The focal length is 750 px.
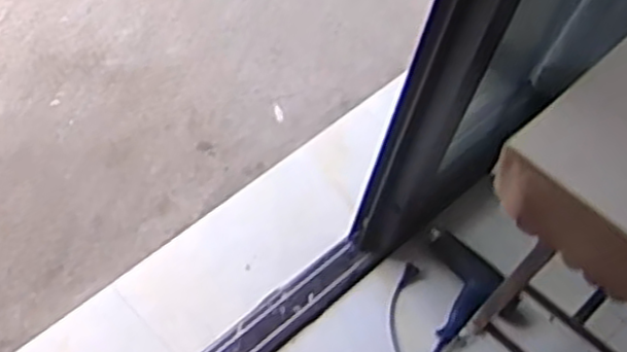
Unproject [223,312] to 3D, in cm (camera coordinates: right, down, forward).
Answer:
(-18.4, 28.0, 150.7)

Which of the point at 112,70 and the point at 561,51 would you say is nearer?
the point at 561,51

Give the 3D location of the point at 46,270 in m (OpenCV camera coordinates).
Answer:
(-0.576, 0.202, 1.551)

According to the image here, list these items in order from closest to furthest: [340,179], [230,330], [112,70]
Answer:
[230,330] < [340,179] < [112,70]

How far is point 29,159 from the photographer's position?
169.5cm

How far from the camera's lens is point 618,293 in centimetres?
101.0

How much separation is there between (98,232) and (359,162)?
0.60 meters

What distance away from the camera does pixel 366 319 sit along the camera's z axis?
5.025 feet

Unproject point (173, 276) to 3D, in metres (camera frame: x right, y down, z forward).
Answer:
(-0.288, 0.206, 1.504)

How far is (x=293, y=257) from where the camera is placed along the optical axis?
161.6 cm

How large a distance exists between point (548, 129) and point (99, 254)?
982 millimetres

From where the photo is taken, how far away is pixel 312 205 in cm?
166.3

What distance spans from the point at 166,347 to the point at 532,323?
2.282ft

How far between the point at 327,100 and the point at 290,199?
36.9 cm

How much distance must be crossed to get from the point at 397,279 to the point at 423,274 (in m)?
0.05

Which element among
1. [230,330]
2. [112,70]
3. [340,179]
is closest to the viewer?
[230,330]

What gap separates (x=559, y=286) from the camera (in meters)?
1.38

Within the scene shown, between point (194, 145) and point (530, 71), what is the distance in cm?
75.1

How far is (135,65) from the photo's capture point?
187.5 cm

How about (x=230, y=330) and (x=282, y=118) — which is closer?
(x=230, y=330)

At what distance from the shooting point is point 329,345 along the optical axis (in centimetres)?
148.7

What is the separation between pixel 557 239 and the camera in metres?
1.03
